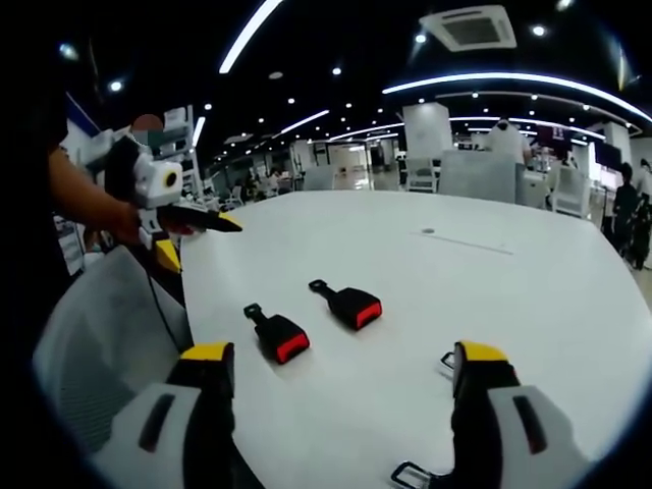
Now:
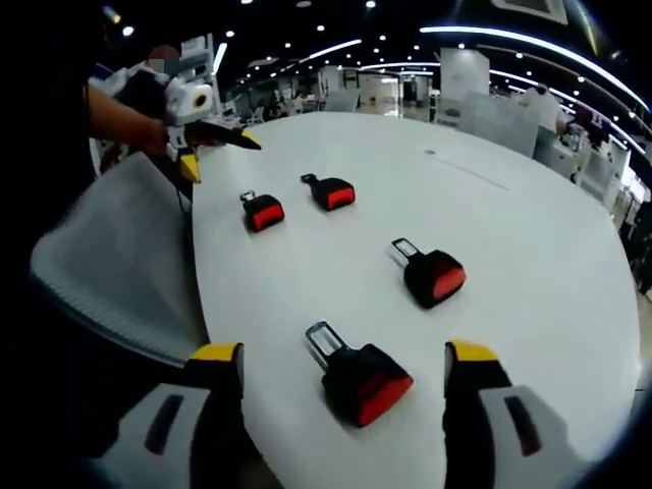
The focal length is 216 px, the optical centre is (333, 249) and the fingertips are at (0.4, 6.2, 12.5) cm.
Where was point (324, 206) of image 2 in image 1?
[350, 324]
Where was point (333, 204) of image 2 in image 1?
[361, 322]
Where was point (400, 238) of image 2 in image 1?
[447, 353]
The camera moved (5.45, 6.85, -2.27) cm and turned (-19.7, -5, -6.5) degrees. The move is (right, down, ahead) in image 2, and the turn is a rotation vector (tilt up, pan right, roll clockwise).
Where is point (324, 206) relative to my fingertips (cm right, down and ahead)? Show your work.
Match in image 1: (350, 324)
Lens distortion: too large to triangulate
Depth by eye ~ 31.8 cm
Right of the camera ~ -1.4 cm
Down from the camera ~ -6.5 cm
Offset = (right, down, depth) - fingertips = (-1.4, -6.5, 31.8) - (0.4, 6.2, 12.5) = (-1.8, -12.7, 19.3) cm
If I closed now, would that point be between the fingertips? no
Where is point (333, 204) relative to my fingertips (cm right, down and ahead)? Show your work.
Match in image 1: (361, 322)
Lens distortion: too large to triangulate
Depth by eye ~ 30.8 cm
Right of the camera ~ 0.0 cm
Down from the camera ~ -6.6 cm
Offset = (right, down, depth) - fingertips = (0.0, -6.6, 30.8) - (0.4, 6.2, 12.5) = (-0.4, -12.8, 18.3) cm
If I closed now, would that point be between the fingertips? no
